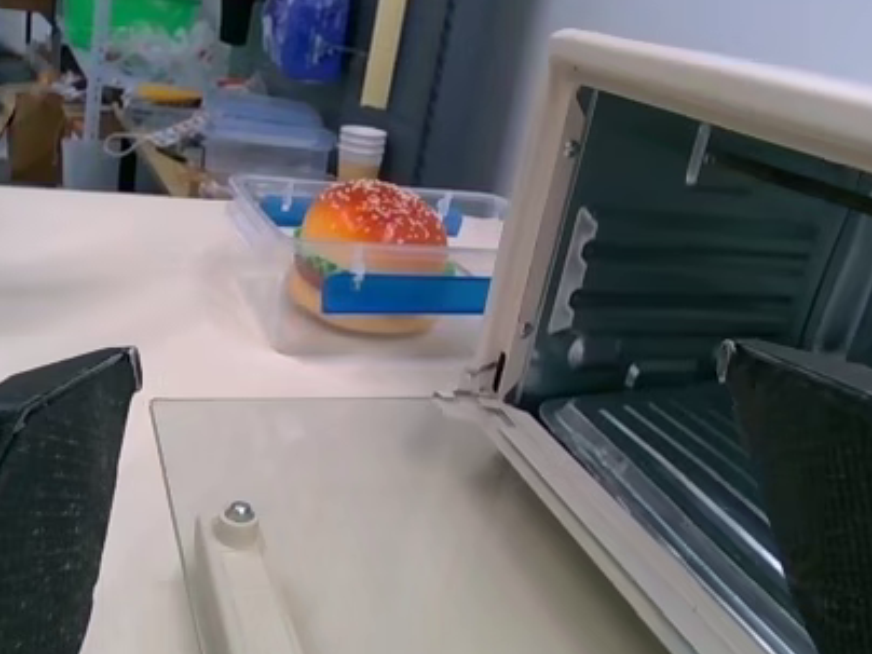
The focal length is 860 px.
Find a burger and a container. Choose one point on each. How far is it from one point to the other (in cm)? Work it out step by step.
Burger: pixel (370, 227), depth ≈ 49.6 cm
Container: pixel (437, 290), depth ≈ 47.9 cm
Offset in the image plane ≈ 5.3 cm
Depth offset = 49.6 - 47.9 = 1.7 cm
Total distance = √(offset in the image plane² + depth offset²) = √(5.3² + 1.7²) = 5.6 cm
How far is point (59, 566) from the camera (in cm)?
7.8
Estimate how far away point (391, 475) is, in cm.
38.6
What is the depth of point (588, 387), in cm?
39.2
